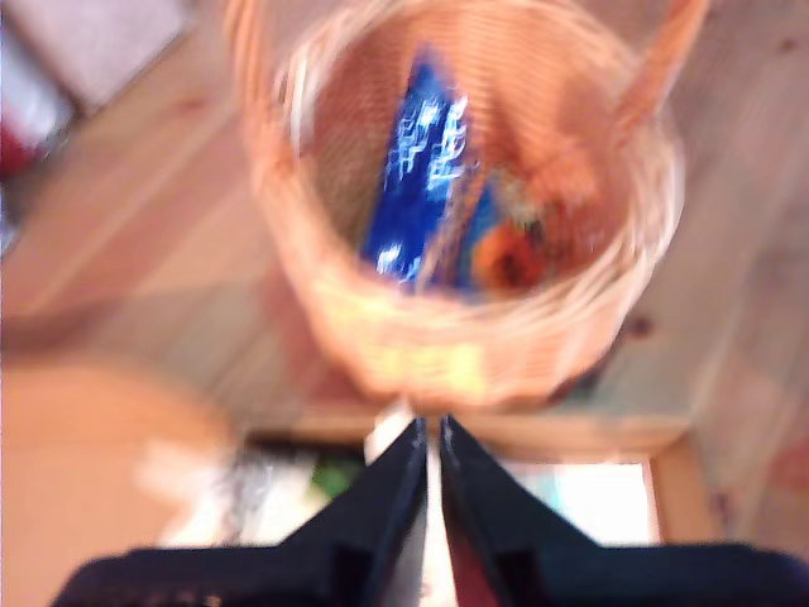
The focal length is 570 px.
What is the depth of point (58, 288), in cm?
37.4
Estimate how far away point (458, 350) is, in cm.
22.5
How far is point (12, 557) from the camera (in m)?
0.302
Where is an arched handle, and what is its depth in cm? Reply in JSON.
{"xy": [645, 98], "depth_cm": 24.4}
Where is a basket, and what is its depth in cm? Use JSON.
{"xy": [546, 76], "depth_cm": 31.2}
